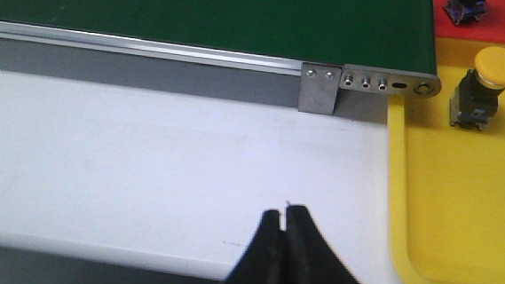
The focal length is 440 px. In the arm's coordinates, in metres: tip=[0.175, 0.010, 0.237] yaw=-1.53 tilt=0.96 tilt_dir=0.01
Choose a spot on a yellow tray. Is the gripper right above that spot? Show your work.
Yellow tray: pixel (477, 199)
Spot straight below the gripper: below the image
Gap right in the image ≈ 0.164 m
Gap up in the image ≈ 0.113 m
Image right, in the arm's axes = (cos(yaw), sin(yaw)) = (cos(-1.53), sin(-1.53)) = (0.041, -0.999)
Image up, in the arm's axes = (-sin(yaw), cos(yaw)) = (0.999, 0.041)
Move = gap right * image right + gap up * image up = 0.164 * (0.041, -0.999) + 0.113 * (0.999, 0.041) = (0.120, -0.159) m
Target = tip + move = (0.175, 0.010) + (0.120, -0.159) = (0.295, -0.149) m
Distance to move = sqrt(0.120^2 + (-0.159)^2) = 0.199 m
Lined up (within 0.02 m)? 0.199 >= 0.02, so no
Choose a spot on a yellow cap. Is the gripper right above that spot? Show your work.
Yellow cap: pixel (500, 67)
Spot straight below the gripper: below the image
Gap right in the image ≈ 0.173 m
Gap up in the image ≈ 0.190 m
Image right, in the arm's axes = (cos(yaw), sin(yaw)) = (cos(-1.53), sin(-1.53)) = (0.041, -0.999)
Image up, in the arm's axes = (-sin(yaw), cos(yaw)) = (0.999, 0.041)
Move = gap right * image right + gap up * image up = 0.173 * (0.041, -0.999) + 0.190 * (0.999, 0.041) = (0.197, -0.165) m
Target = tip + move = (0.175, 0.010) + (0.197, -0.165) = (0.372, -0.155) m
Distance to move = sqrt(0.197^2 + (-0.165)^2) = 0.257 m
Lined up (within 0.02 m)? 0.257 >= 0.02, so no
